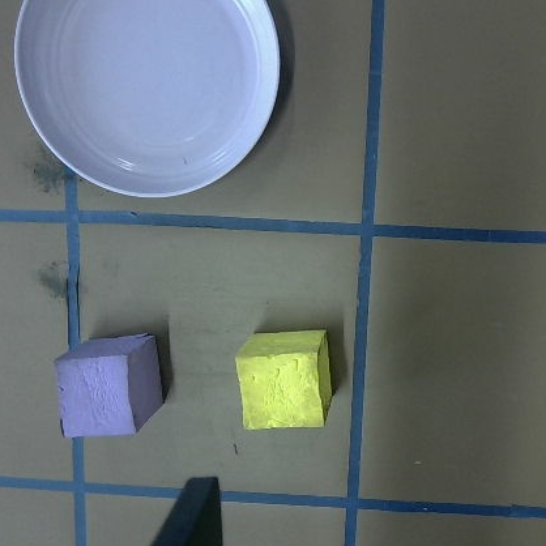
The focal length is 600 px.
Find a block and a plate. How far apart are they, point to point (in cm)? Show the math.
Block: at (281, 367), depth ≈ 44.3 cm
Plate: at (148, 58), depth ≈ 46.4 cm
Gap across the image ≈ 25.7 cm
Depth gap = 46.4 − 44.3 = 2.1 cm
Distance = √(gap across the image² + depth gap²) = √(25.7² + 2.1²) = 25.8 cm
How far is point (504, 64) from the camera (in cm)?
46.1
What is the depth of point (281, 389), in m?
0.445
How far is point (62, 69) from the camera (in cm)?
46.1
